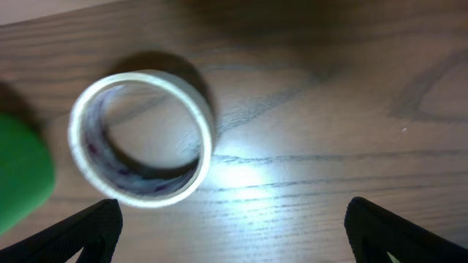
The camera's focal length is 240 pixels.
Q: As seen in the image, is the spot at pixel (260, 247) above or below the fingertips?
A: below
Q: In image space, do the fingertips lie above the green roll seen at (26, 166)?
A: no
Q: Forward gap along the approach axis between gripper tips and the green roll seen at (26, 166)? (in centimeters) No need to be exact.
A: around 6 centimetres
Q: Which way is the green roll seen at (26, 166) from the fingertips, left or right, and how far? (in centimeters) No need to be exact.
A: left: 14 centimetres
